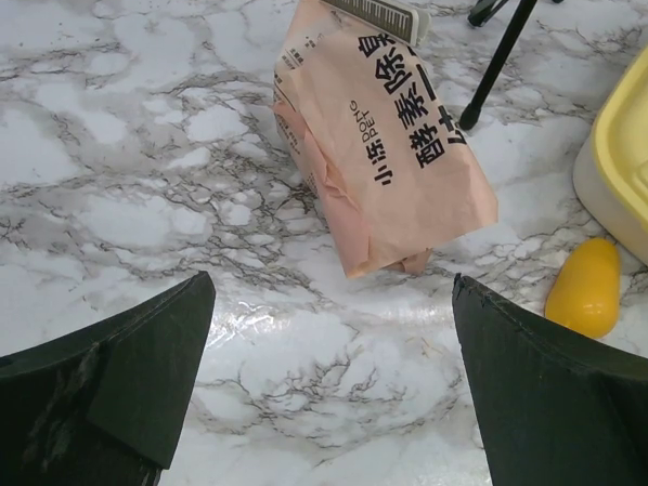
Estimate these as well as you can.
(1) If the arm reached for the image centre instead of the litter box at (626, 182), which way would it be off from the litter box at (626, 182), right or left?
Solution: left
(2) If the litter box at (626, 182) were pushed directly toward the centre of the photo, which way would it move in the image, left or right?
Solution: left
